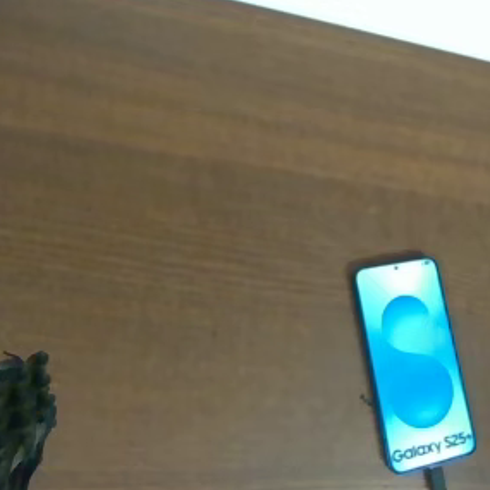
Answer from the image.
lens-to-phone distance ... 0.43 metres
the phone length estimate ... 0.16 metres
